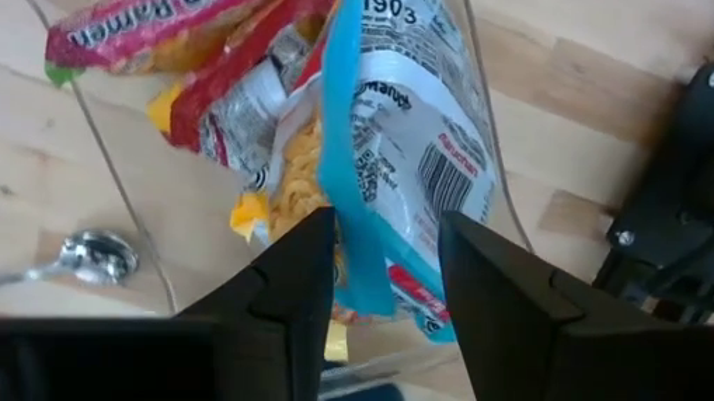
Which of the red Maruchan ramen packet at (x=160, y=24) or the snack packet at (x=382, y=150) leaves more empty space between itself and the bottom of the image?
the red Maruchan ramen packet
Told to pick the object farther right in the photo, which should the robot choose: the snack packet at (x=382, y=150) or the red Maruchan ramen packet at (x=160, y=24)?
the snack packet
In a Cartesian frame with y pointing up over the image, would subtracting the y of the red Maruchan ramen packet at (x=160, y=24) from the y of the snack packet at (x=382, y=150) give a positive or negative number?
negative
